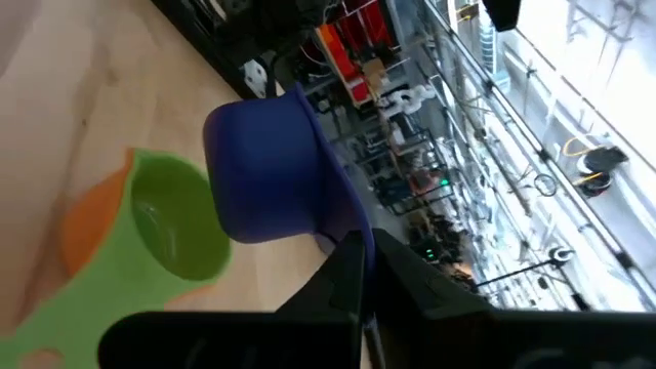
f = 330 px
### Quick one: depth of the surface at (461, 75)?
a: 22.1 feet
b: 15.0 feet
b

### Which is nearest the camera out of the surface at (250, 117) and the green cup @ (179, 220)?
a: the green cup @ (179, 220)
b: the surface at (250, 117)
b

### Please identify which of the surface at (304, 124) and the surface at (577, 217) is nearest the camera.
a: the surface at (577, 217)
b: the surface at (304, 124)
b

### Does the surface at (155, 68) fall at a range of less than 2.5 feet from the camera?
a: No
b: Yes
b

